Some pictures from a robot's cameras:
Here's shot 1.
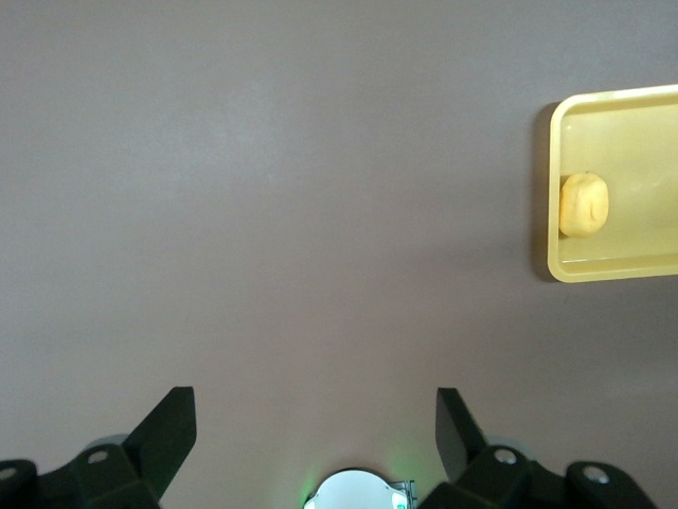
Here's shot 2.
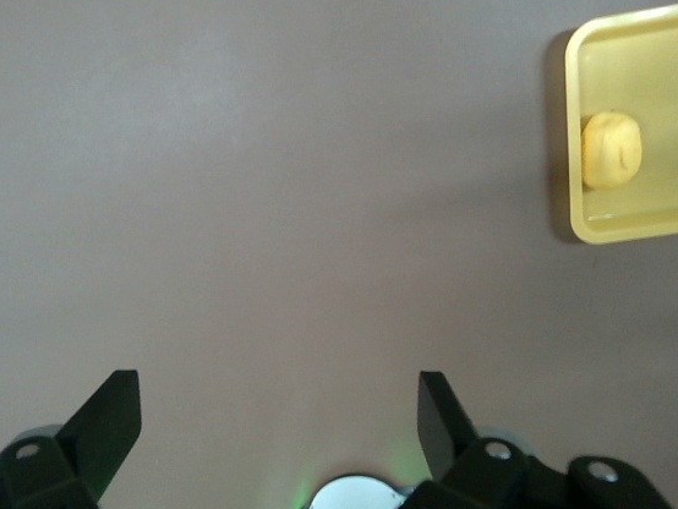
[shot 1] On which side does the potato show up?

right

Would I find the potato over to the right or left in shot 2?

right

